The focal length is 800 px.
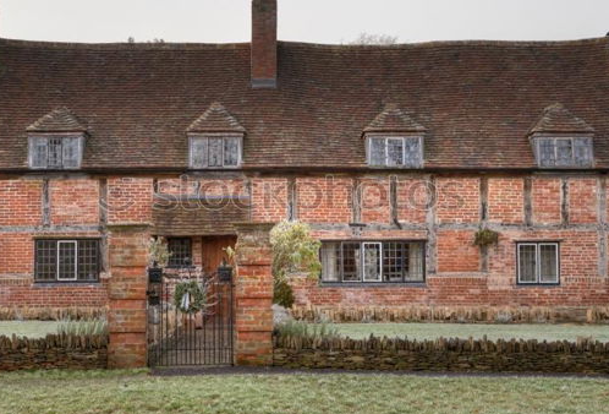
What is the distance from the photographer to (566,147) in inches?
869

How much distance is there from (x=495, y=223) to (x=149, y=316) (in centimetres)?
1035

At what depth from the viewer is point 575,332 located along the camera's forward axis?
54.0 ft

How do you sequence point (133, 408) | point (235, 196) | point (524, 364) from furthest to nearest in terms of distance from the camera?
point (235, 196) > point (524, 364) > point (133, 408)

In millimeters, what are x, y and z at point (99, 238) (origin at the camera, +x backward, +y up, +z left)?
(-21330, -832, 5471)

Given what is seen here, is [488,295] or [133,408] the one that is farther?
[488,295]

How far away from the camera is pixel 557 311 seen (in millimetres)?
20064

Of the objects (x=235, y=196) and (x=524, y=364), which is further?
(x=235, y=196)

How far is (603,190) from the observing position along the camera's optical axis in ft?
72.0

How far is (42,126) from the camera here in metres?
21.3

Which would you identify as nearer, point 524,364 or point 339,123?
point 524,364

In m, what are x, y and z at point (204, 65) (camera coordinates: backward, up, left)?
(-24.33, 4.30, 3.03)

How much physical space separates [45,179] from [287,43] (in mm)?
8598

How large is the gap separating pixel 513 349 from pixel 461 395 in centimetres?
237

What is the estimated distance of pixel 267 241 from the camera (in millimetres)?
12175

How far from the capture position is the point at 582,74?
24443 millimetres

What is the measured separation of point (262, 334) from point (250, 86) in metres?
12.8

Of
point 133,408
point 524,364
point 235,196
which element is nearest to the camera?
point 133,408

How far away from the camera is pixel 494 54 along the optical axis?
25.1 m

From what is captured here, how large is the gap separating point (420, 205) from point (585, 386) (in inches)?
442

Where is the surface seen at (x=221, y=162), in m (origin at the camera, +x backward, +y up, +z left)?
(-21.67, 1.21, 2.23)

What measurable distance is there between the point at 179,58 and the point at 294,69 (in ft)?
11.8

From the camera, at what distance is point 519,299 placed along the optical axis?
21658 mm
